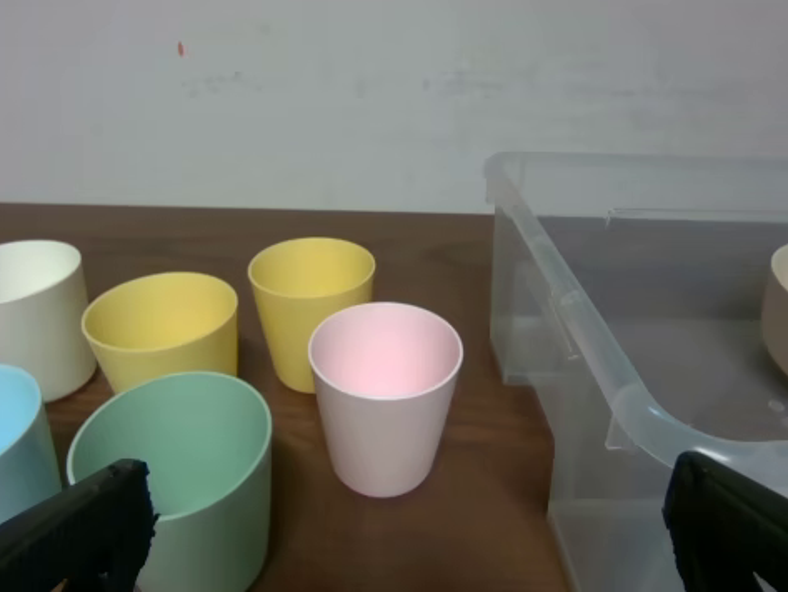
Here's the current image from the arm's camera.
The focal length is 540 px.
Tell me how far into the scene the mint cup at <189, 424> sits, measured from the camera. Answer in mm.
253 mm.

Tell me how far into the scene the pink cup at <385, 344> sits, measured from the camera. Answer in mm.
304 mm.

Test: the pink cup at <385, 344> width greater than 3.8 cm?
Yes.

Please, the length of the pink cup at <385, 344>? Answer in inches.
4.0 in.

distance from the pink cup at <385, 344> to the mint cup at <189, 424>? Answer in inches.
4.3 in.

